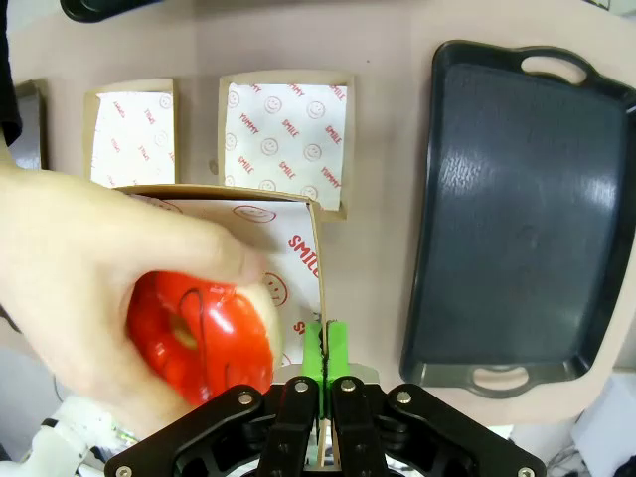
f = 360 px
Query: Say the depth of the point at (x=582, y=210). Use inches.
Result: 13.5
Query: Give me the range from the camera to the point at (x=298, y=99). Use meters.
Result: 0.345
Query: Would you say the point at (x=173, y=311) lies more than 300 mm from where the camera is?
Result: No
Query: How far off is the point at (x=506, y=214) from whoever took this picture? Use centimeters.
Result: 35.7
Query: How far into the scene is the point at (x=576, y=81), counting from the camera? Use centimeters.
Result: 29.9
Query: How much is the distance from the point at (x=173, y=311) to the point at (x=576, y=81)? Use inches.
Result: 17.3
